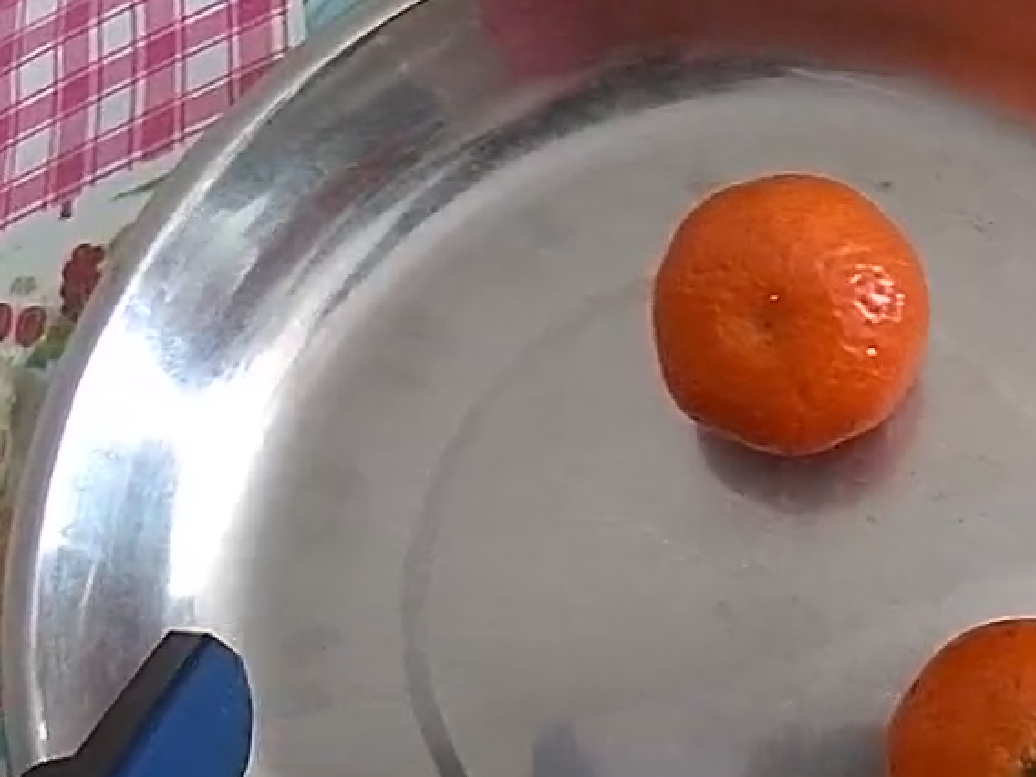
I need the width of the orange seen at [792, 301]. Answer in cm.
3.8 centimeters
Compute the depth of the orange seen at [792, 301] in camera coordinates. Answer in cm.
14.7 centimeters
